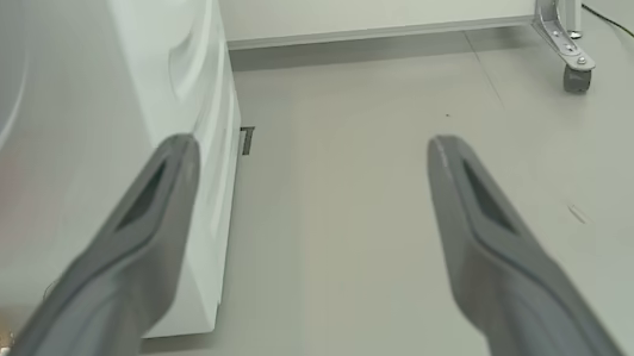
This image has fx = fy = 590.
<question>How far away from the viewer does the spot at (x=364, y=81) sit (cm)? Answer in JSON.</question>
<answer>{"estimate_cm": 116.7}</answer>
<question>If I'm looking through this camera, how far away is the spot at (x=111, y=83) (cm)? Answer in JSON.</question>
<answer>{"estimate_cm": 46.5}</answer>
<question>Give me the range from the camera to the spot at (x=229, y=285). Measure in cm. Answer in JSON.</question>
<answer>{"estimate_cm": 77.1}</answer>
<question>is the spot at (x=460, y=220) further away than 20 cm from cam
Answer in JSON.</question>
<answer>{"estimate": false}</answer>
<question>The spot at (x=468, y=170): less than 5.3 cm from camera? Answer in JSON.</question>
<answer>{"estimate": false}</answer>
